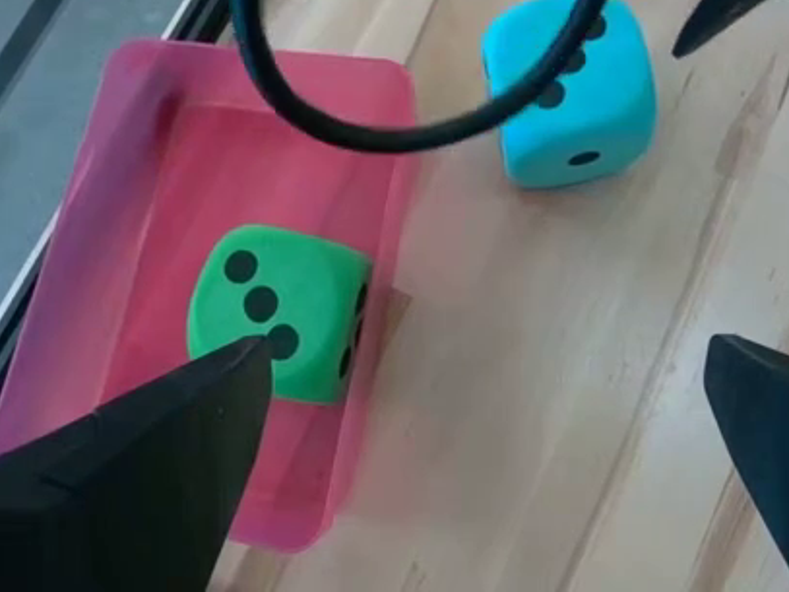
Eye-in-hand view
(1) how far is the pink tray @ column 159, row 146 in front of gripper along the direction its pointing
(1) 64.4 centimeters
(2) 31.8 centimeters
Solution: 2
